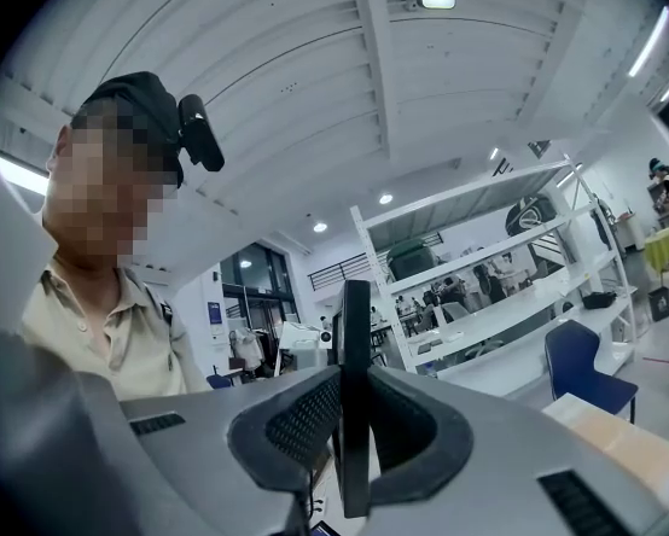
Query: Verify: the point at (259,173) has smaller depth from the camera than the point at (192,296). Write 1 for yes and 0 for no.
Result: 1
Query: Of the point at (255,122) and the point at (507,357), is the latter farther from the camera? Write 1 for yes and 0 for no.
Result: 0
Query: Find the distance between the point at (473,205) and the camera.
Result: 1.21 m.
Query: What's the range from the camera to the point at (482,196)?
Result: 1.06 m.
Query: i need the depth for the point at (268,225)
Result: 2.15 m.
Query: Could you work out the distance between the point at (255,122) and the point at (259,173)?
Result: 0.54 m.
